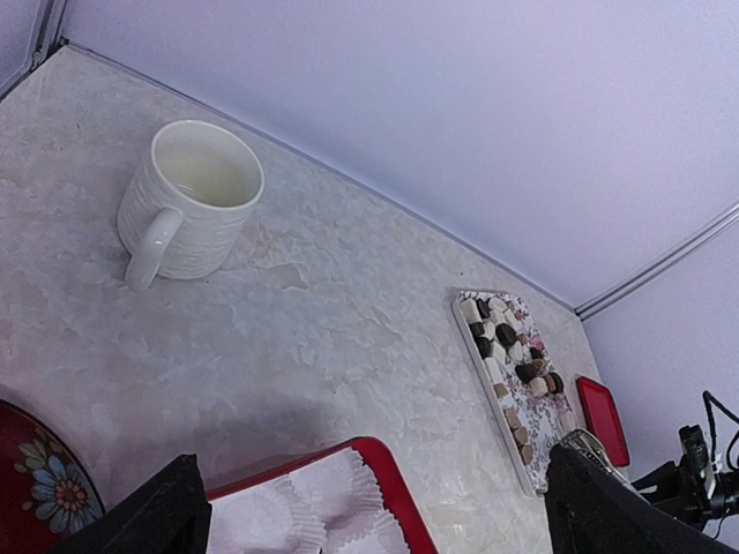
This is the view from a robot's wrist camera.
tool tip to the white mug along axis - 10.1 inches
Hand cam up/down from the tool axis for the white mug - up
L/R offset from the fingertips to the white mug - left 5.7 inches
